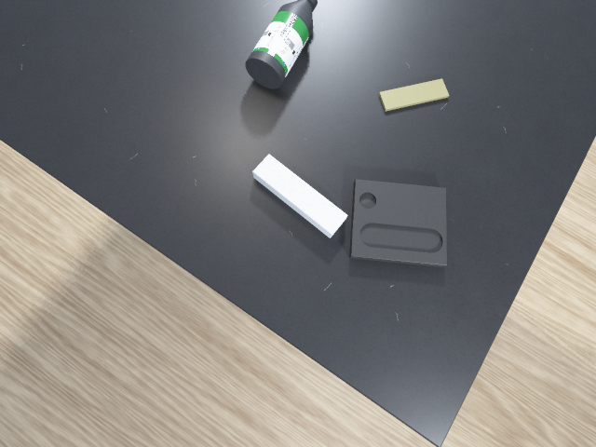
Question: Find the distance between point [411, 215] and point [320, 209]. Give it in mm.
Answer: 129 millimetres

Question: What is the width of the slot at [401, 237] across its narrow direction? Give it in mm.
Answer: 35 millimetres

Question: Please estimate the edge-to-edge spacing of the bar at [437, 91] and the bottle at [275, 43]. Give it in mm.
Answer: 139 millimetres

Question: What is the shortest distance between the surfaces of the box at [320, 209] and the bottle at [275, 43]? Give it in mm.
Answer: 115 millimetres

